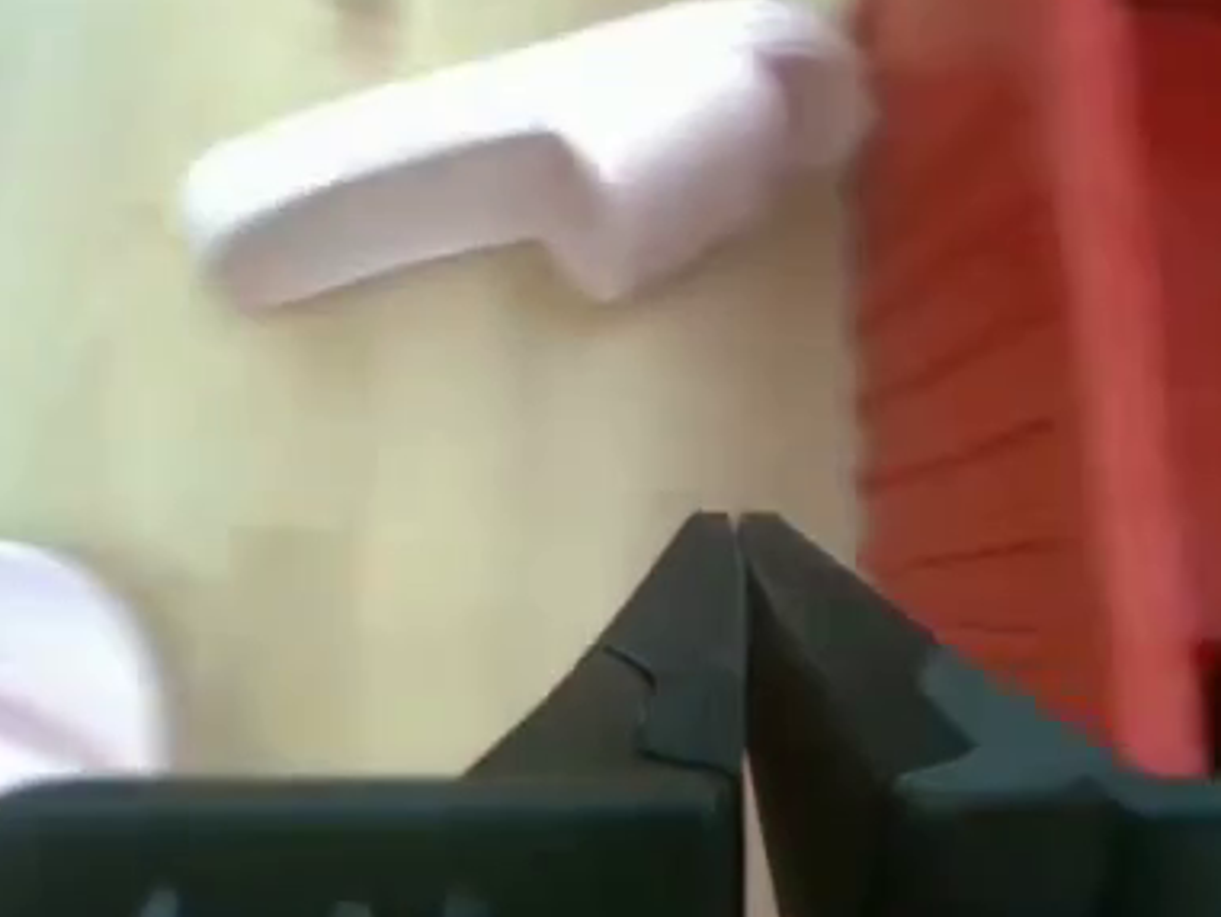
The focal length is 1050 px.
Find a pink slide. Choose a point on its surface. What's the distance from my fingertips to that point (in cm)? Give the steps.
Where the fingertips would meet: at (752, 573), depth ~ 10.9 cm
Pink slide: at (610, 142), depth ~ 33.2 cm
Ahead = object depth - fingertip depth = 33.2 - 10.9 = 22.3 cm
Right of the fingertips ~ -2.4 cm
Down from the fingertips ~ -9.9 cm
Straight-line distance = sqrt(ahead**2 + right**2 + down**2) = sqrt(22.3**2 + (-2.4)**2 + (-9.9)**2) = 24.5 cm
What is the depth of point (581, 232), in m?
0.39
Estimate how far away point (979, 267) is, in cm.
31.7
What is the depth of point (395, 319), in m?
0.40
